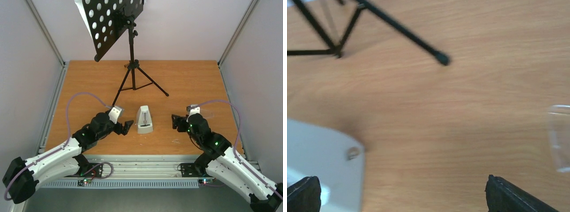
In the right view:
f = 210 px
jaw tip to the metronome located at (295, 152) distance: 15.1 centimeters.
